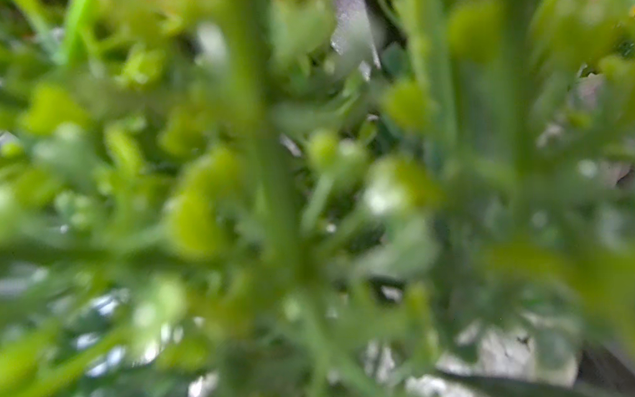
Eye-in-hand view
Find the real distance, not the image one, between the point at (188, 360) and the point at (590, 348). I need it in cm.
about 20.0 cm
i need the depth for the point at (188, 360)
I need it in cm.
about 6.9 cm
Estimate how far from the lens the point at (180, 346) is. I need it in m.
about 0.067 m
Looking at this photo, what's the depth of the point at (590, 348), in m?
about 0.195 m
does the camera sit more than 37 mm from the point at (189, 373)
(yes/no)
yes
